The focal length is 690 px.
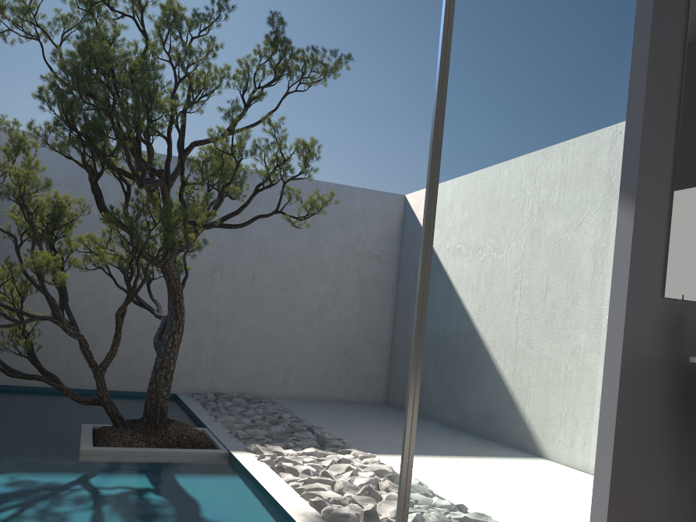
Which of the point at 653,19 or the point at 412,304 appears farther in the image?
the point at 412,304

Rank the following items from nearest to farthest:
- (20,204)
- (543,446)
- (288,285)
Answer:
1. (543,446)
2. (20,204)
3. (288,285)

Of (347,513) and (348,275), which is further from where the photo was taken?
(348,275)

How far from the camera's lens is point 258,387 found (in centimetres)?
830

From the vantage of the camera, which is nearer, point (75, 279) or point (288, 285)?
point (75, 279)

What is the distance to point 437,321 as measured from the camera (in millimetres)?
2651

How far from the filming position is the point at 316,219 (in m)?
8.69

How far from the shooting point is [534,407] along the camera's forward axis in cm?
279

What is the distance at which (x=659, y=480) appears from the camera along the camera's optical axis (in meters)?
2.85

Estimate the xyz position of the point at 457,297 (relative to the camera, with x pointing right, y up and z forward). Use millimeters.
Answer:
(429, -144, 2687)

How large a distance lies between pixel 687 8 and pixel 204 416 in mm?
5048

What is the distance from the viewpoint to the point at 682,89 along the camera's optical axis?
117 inches

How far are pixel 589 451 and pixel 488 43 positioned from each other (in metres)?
1.73

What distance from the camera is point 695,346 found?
2.95 meters

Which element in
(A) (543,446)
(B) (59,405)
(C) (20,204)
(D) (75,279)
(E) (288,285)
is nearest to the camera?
(A) (543,446)

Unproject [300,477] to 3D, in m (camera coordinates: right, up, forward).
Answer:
(-0.30, -1.35, 4.20)

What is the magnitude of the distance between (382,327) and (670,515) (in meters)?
6.13

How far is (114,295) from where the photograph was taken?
7789 mm

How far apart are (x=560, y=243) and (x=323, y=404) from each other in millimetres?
5731

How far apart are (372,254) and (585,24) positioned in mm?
6072

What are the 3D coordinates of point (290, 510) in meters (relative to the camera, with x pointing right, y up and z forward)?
(-0.30, -1.28, 3.44)

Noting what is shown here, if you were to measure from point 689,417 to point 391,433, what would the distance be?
3.73 m

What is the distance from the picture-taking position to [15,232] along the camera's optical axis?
7476mm
